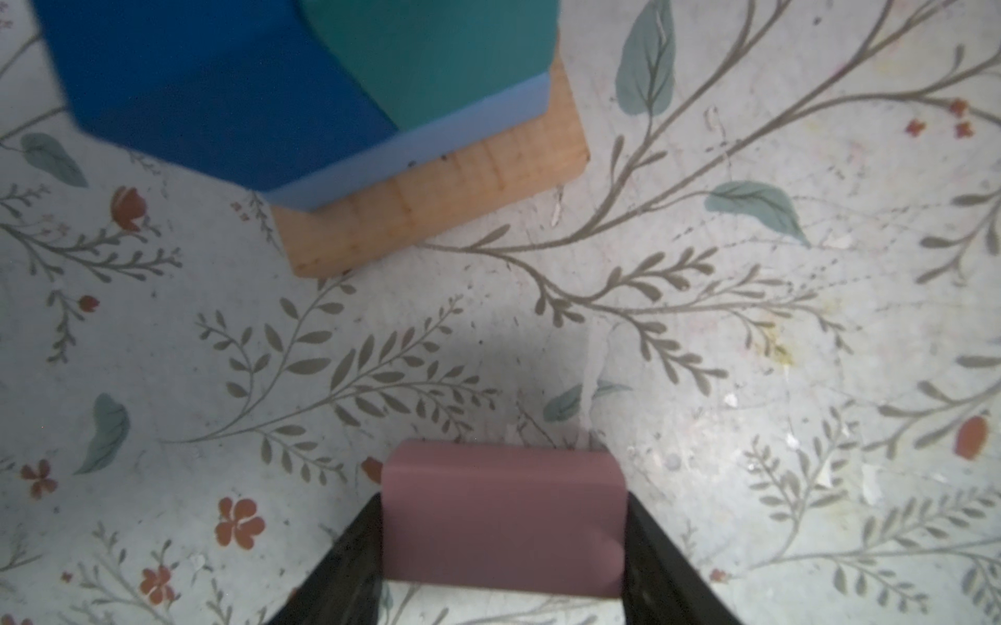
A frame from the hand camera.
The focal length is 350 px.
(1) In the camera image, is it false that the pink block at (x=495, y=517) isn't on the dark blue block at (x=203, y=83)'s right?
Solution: yes
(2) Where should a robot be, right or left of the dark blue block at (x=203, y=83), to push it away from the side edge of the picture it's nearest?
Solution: left
